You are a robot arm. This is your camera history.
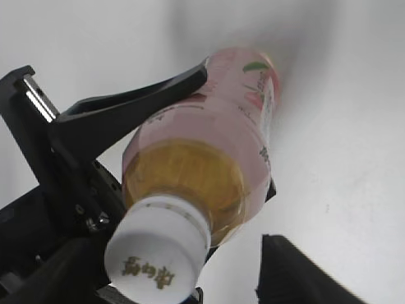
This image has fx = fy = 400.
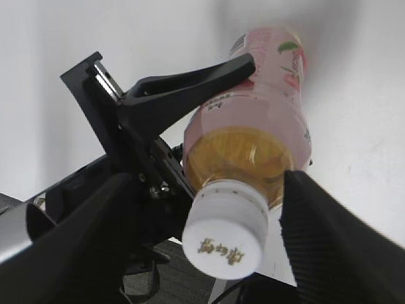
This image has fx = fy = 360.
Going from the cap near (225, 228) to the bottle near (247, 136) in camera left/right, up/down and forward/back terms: 9 mm to the right, 26 mm up and 29 mm forward.
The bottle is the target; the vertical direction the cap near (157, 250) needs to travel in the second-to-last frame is up.
